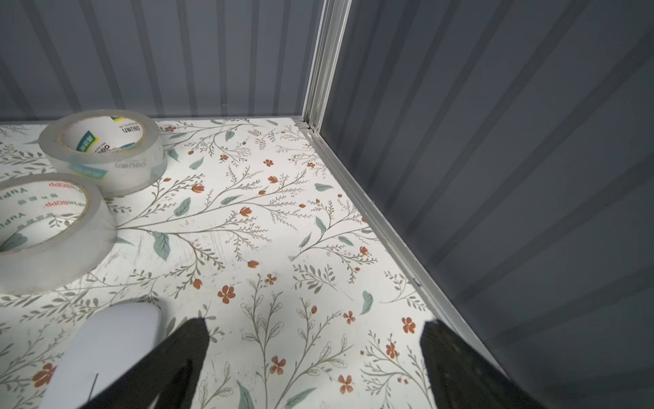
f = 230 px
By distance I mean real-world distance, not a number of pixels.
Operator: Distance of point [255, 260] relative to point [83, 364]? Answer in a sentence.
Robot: The distance of point [83, 364] from point [255, 260] is about 5.9 in.
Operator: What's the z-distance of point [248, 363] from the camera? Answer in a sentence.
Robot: Relative to the camera, point [248, 363] sits at a depth of 7.9 in.
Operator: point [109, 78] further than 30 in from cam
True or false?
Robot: False
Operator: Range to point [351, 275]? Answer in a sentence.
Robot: From the lens, point [351, 275] is about 11.2 in away.
